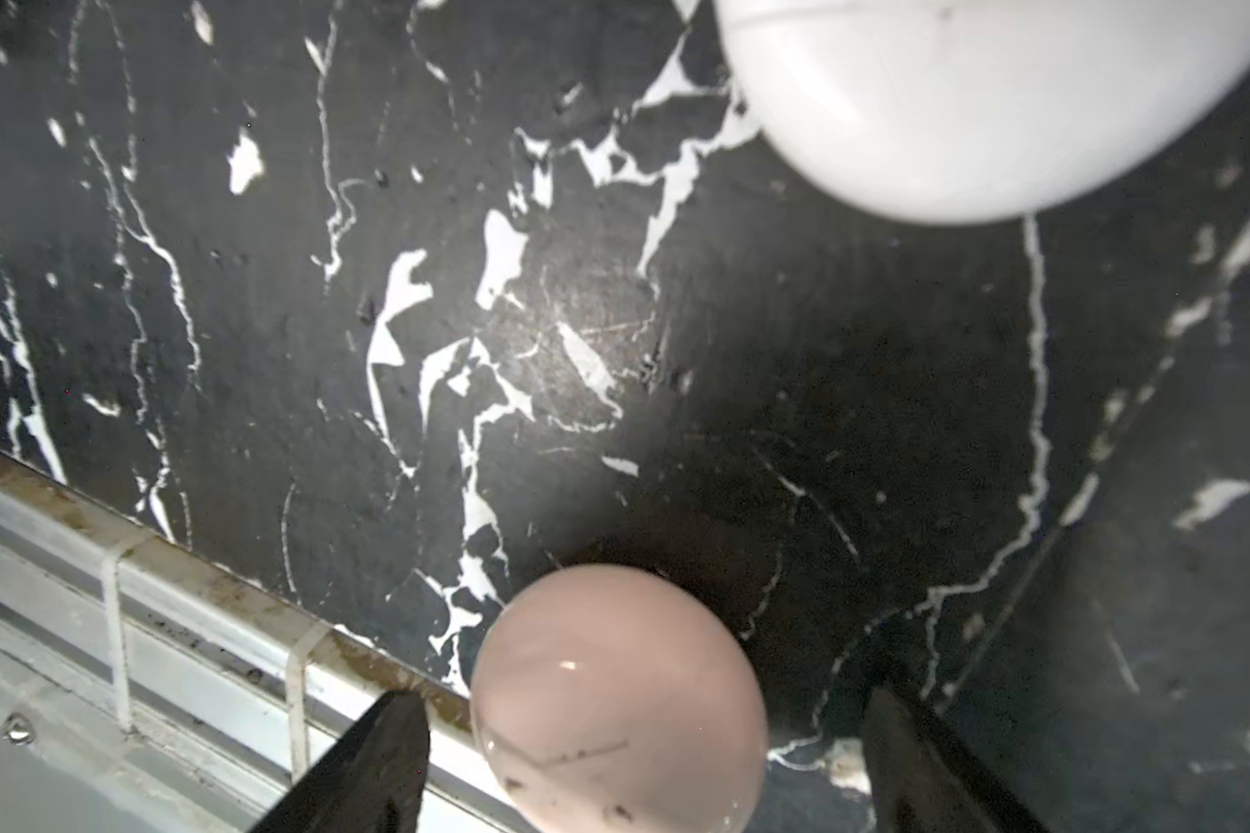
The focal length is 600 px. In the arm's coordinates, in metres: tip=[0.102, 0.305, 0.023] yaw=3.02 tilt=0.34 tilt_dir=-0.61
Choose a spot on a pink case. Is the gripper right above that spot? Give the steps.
Pink case: pixel (619, 713)
Where the gripper would land: (650, 717)
Offset right in the picture ≈ -0.003 m
Offset up in the picture ≈ 0.008 m
Picture right, in the arm's axes = (cos(yaw), sin(yaw)) = (cos(3.02), sin(3.02)) = (-0.993, 0.121)
Picture up, in the arm's axes = (-sin(yaw), cos(yaw)) = (-0.121, -0.993)
Move = offset right × picture right + offset up × picture up = -0.003 × (-0.993, 0.121) + 0.008 × (-0.121, -0.993) = (0.002, -0.008) m
Goal = tip + move = (0.102, 0.305) + (0.002, -0.008) = (0.104, 0.297) m
Length of the move = √(0.002² + (-0.008)²) = 0.008 m
Lined up (within 0.02 m)? 0.008 < 0.02, so yes
